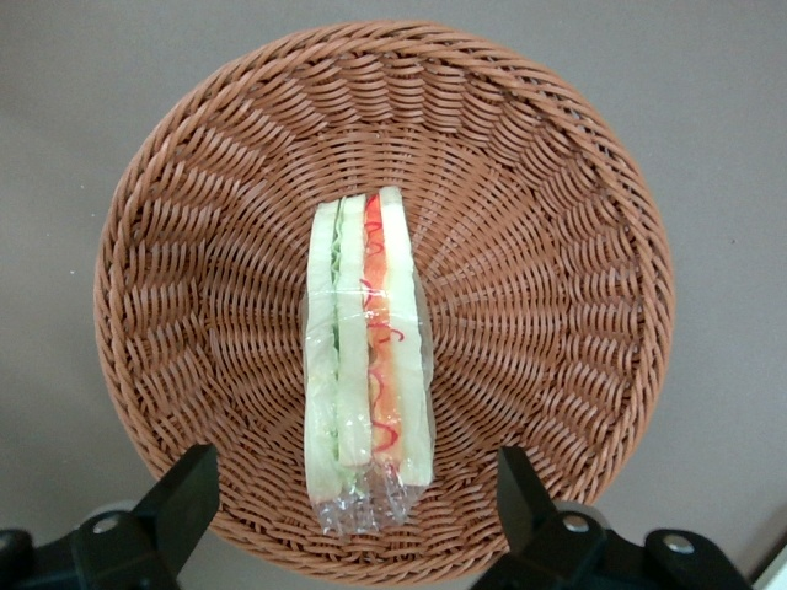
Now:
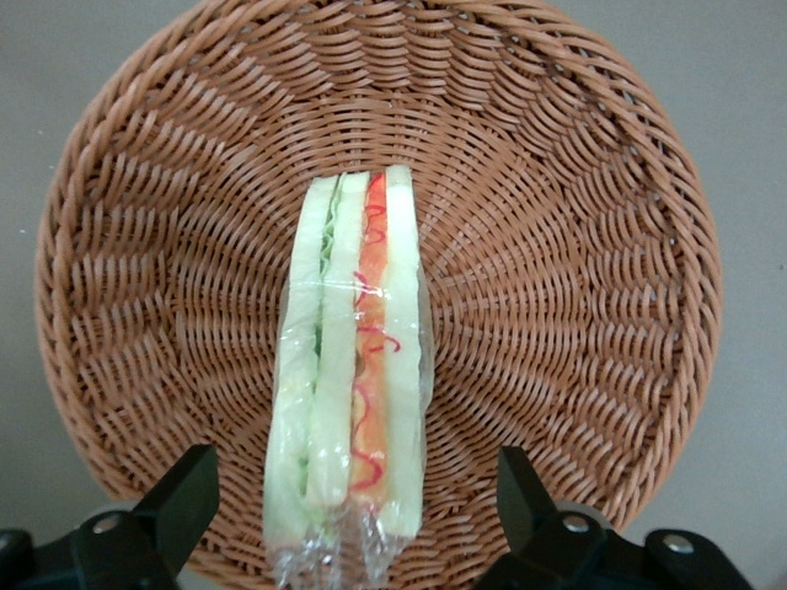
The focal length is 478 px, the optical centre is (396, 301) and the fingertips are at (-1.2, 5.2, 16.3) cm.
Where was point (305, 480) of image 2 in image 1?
[337, 447]
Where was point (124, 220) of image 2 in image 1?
[162, 254]
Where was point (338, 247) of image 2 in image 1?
[345, 260]
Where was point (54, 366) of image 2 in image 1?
[115, 383]
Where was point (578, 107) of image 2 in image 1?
[535, 124]
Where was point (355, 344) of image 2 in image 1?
[367, 338]
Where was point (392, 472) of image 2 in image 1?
[406, 435]
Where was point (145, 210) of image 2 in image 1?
[178, 244]
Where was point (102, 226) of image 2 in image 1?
[145, 261]
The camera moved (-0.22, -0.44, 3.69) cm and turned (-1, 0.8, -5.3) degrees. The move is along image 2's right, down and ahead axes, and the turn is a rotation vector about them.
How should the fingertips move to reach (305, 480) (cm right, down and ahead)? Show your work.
Same point in image 1: (337, 447)
Lens distortion: small
Without the rotation = (337, 447) rotated by (1, -0.8, 5.3) degrees = (318, 432)
Parallax in y = 432 - 480 = -48 px
Pixels from centre = 432 - 301 = 131 px
Depth = (focal length * move down - pixels from centre * move ahead) / parallax = (478 * (-0.44) - 131 * 3.69) / (-48) = (-210.32 - 483.39) / (-48) = -693.71 / (-48) = 14.5 cm
Right of the camera = (x - centre x) * depth / focal length = (305 - 396) * 14.5 / 478 = -2.8 cm
Down from the camera = (y - centre y) * depth / focal length = (480 - 301) * 14.5 / 478 = 5.4 cm
Offset = (right, down, depth) - fingertips = (-2.8, 5.4, 14.5) - (-1.2, 5.2, 16.3) = (-1.6, 0.2, -1.8) cm
Would closing now pinch that exact spot? yes
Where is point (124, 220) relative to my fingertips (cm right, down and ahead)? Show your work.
Same point in image 1: (162, 254)
Lens distortion: small
Without the rotation = (162, 254) rotated by (1, -0.8, 5.3) degrees = (159, 223)
Parallax in x = 159 - 124 = 35 px
Pixels from centre = 159 - 396 = -237 px
Depth = (focal length * move right - pixels from centre * move ahead) / parallax = (478 * (-0.22) - (-237) * 3.69) / 35 = (-105.16 - (-874.53)) / 35 = 769.37 / 35 = 22.0 cm
Right of the camera = (x - centre x) * depth / focal length = (124 - 396) * 22.0 / 478 = -12.5 cm
Down from the camera = (y - centre y) * depth / focal length = (220 - 301) * 22.0 / 478 = -3.7 cm
Offset = (right, down, depth) - fingertips = (-12.5, -3.7, 22.0) - (-1.2, 5.2, 16.3) = (-11.3, -8.9, 5.7) cm
Would closing now pinch that exact spot? no
